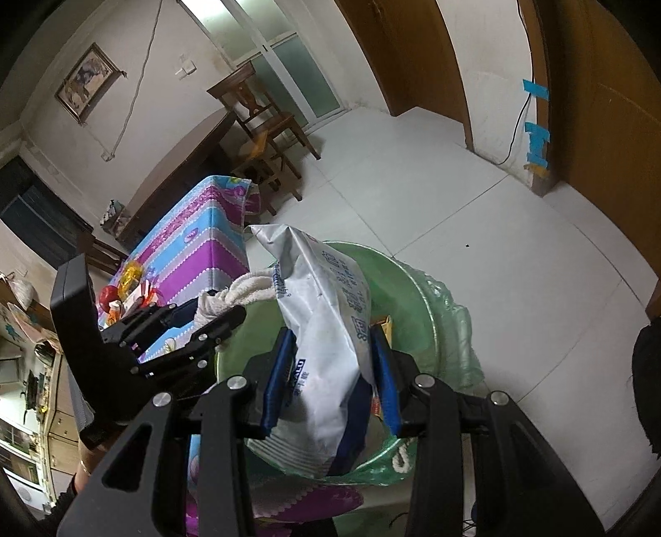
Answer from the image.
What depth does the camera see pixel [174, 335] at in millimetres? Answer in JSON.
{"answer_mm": 306}
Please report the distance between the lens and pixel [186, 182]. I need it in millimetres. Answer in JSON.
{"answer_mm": 988}
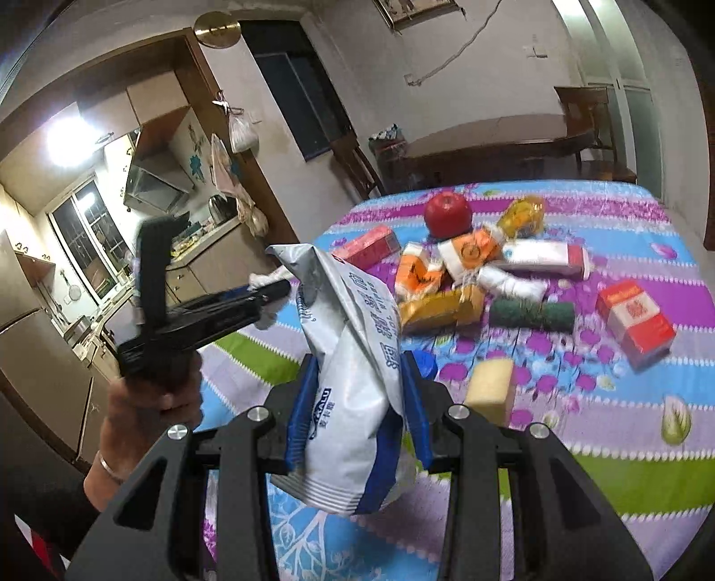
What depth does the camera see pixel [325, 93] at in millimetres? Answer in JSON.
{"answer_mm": 1762}
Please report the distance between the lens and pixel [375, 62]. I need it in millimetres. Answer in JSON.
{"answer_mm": 1585}
